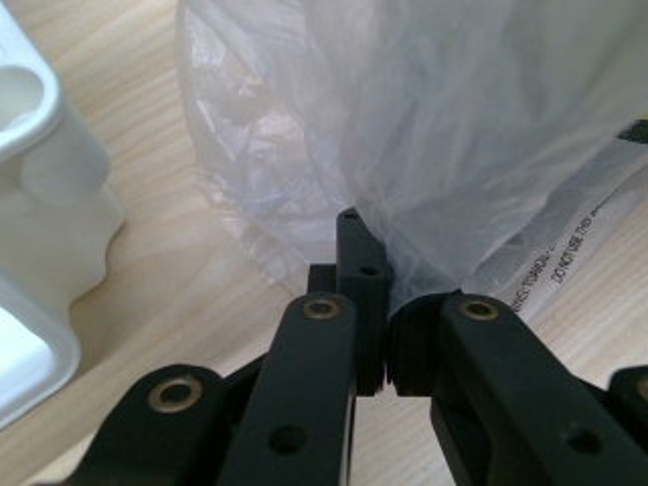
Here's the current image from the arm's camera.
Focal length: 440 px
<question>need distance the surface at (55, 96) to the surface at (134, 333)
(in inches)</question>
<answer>Looks like 3.3 inches.</answer>
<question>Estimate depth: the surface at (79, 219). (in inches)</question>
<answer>It's roughly 4.9 inches from the lens.</answer>
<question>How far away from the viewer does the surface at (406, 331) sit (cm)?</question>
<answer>The camera is 8.4 centimetres from the surface at (406, 331).</answer>
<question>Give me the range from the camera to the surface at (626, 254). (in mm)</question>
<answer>153 millimetres from the camera.</answer>
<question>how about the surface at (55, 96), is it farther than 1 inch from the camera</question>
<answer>Yes</answer>
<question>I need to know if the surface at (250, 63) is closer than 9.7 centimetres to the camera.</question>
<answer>No</answer>
